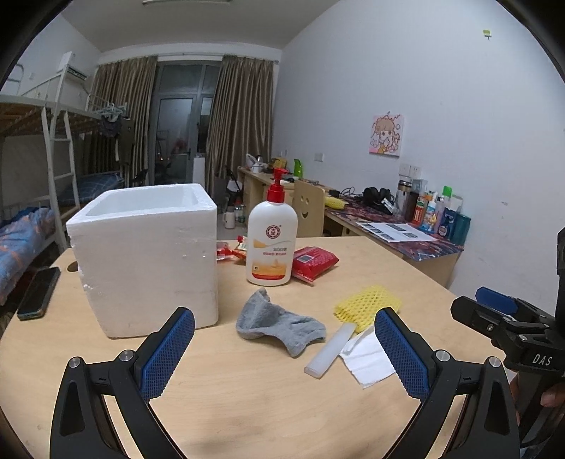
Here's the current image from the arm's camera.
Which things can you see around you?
I can see a white bin, a pump bottle with a red top, a red packet, a grey cloth, a yellow cloth-like item, a white cloth-like item, a slim grey-white object, a dark phone-like object, bunk beds and curtains.
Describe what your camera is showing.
A light wooden desk in a dorm-like room holds a white bin, a pump bottle and several small cloth-like items, with bunk beds and curtains behind it and black gripper parts in the foreground.
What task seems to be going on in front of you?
It looks like small items on a wooden desk are about to be picked up or tidied, perhaps into the white bin.
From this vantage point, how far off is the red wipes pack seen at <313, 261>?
The depth of the red wipes pack seen at <313, 261> is 40.6 cm.
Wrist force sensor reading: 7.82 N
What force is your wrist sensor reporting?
7.82 N
